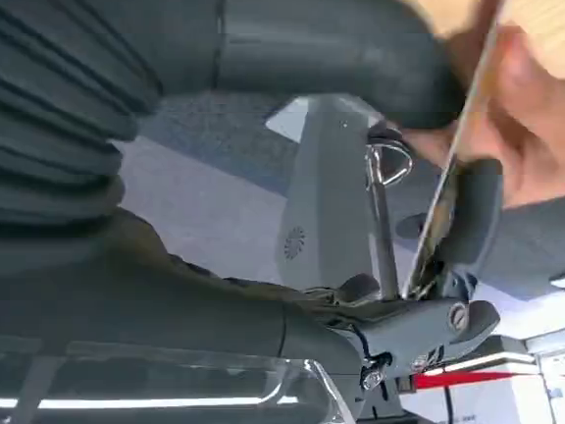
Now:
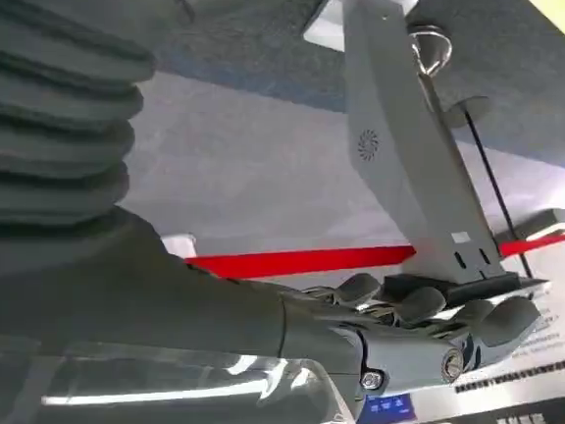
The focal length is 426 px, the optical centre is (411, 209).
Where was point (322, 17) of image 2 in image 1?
[286, 111]
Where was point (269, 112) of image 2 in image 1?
[219, 184]
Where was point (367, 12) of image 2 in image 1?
[329, 116]
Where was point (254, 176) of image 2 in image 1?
[191, 242]
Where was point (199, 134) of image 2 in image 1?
[140, 190]
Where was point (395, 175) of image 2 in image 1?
[311, 281]
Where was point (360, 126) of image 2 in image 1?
[292, 222]
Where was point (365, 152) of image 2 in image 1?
[290, 250]
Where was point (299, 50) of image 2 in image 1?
[260, 134]
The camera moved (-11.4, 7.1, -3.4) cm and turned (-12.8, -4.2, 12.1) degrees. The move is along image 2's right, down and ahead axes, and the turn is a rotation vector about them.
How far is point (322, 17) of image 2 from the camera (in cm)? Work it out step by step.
In image 1: (286, 111)
Lens distortion: small
Without the rotation = (286, 111) rotated by (12.8, 4.2, -12.1) degrees = (283, 35)
Parallax in x = 283 − 322 = -39 px
Pixels from centre = 283 − 411 = -128 px
Depth = (focal length × move right − pixels from centre × move ahead) / parallax = (426 × (-11.4) − (-128) × (-3.4)) / (-39) = (-4856.4 − 435.2) / (-39) = -5291.6 / (-39) = 135.7 cm
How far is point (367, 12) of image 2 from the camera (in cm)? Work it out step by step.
In image 1: (329, 116)
Lens distortion: small
Without the rotation = (329, 116) rotated by (12.8, 4.2, -12.1) degrees = (327, 30)
Parallax in x = 327 − 367 = -40 px
Pixels from centre = 327 − 411 = -84 px
Depth = (focal length × move right − pixels from centre × move ahead) / parallax = (426 × (-11.4) − (-84) × (-3.4)) / (-40) = (-4856.4 − 285.6) / (-40) = -5142 / (-40) = 128.6 cm
